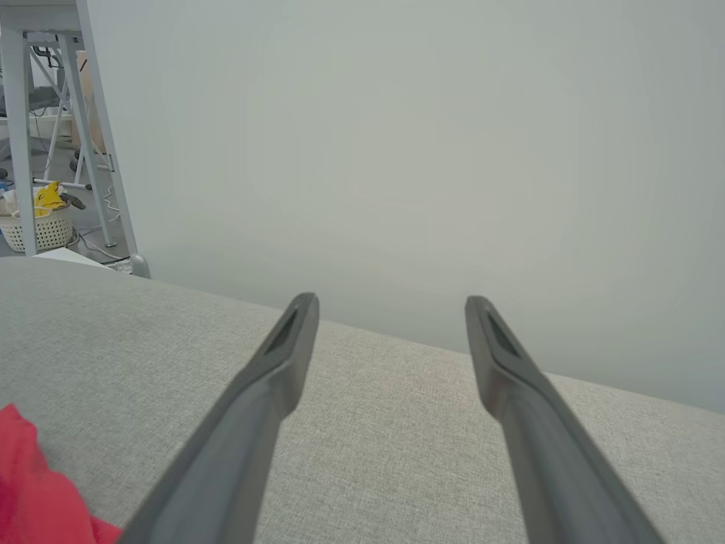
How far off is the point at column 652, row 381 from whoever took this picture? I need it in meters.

About 0.530 m from the camera.

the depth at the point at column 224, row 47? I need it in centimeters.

That's 56.2 cm.

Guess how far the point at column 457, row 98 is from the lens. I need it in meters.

0.471 m.

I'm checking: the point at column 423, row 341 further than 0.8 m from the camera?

no

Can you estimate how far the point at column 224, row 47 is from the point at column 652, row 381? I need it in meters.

My estimate is 0.817 m.

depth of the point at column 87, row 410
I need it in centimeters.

I'd say 29.2 cm.

